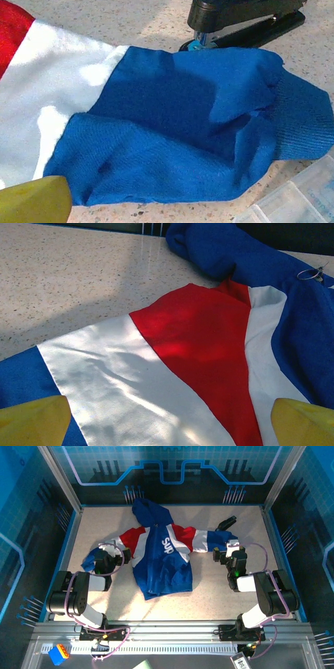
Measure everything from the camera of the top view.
Say whether the black stapler at (248,14) is less than 300 mm from the pincer tips. Reply YES or NO. -> YES.
From the fingertips, how far forward (along the gripper axis) is the jacket at (190,126)? A rough figure will do. -> 81 mm.
How far is the jacket at (190,126) laterally from where the fingertips are? A rough figure will do. -> Left by 11 mm.
